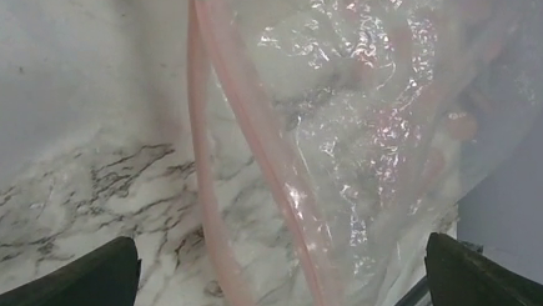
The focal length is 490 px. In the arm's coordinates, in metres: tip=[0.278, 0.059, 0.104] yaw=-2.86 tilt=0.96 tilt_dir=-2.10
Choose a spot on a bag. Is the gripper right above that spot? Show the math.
Bag: pixel (365, 84)
Going straight down, the gripper lands at: (129, 190)
Offset right in the picture ~ 0.171 m
Offset up in the picture ~ 0.036 m
Picture right, in the arm's axes = (cos(yaw), sin(yaw)) = (cos(-2.86), sin(-2.86)) = (-0.961, -0.278)
Picture up, in the arm's axes = (-sin(yaw), cos(yaw)) = (0.278, -0.961)
Move = offset right * picture right + offset up * picture up = 0.171 * (-0.961, -0.278) + 0.036 * (0.278, -0.961) = (-0.154, -0.082) m
New position = tip + move = (0.278, 0.059) + (-0.154, -0.082) = (0.124, -0.023) m
Length of the move = sqrt((-0.154)**2 + (-0.082)**2) = 0.174 m
Lined up (within 0.02 m)? 0.174 >= 0.02, so no
